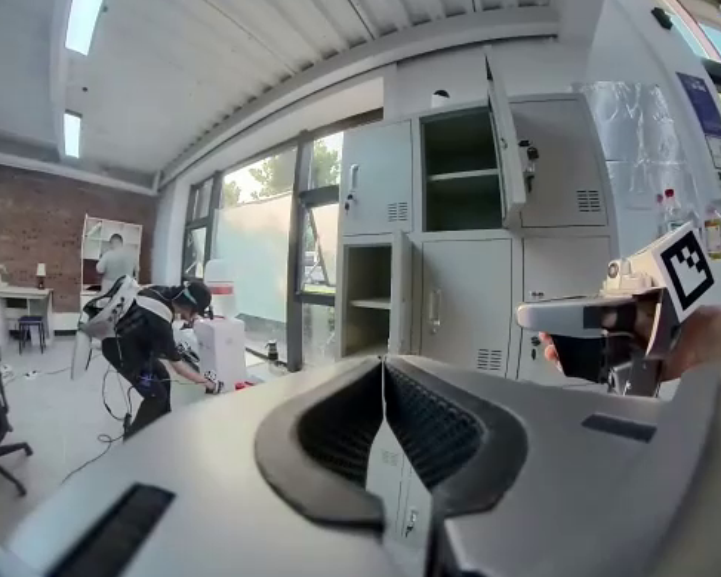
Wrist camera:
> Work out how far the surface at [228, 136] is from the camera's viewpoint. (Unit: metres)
1.966 metres
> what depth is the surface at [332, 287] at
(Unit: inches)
72.3 inches
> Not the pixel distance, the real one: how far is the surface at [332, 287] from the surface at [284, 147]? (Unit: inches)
61.6 inches
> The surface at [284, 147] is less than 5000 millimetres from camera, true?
yes
